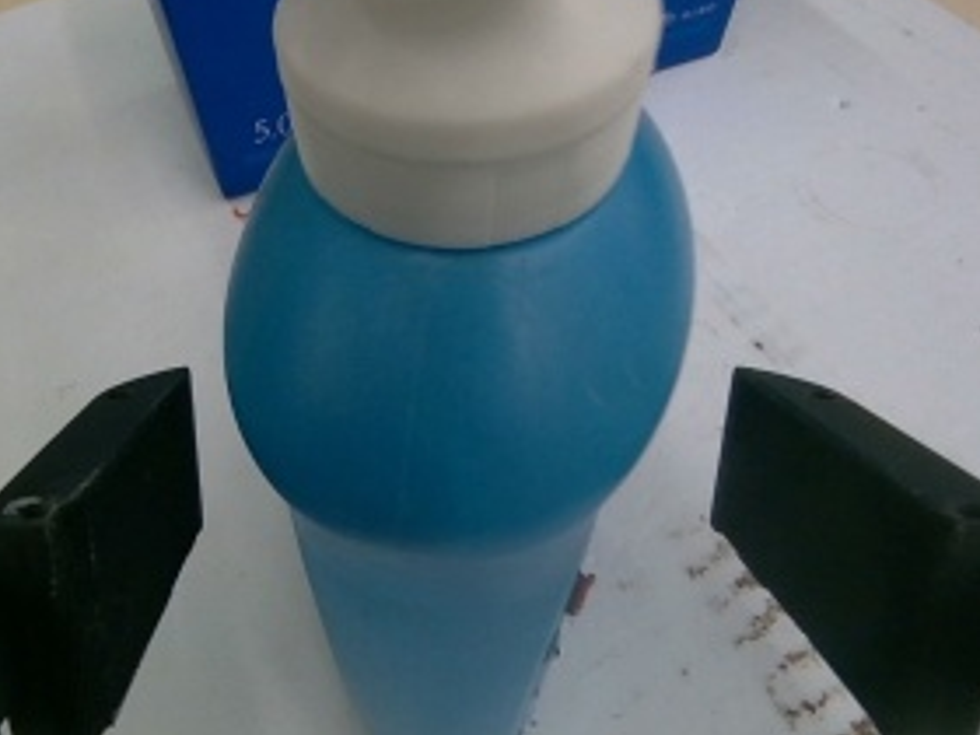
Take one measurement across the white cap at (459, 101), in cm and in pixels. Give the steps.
Physical size ≈ 2.9 cm
Edges: (288, 101), (638, 101)
Size in the image = 638 - 288 = 350 px
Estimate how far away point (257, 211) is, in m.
0.083
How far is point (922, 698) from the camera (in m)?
0.072
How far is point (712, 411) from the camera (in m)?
0.253
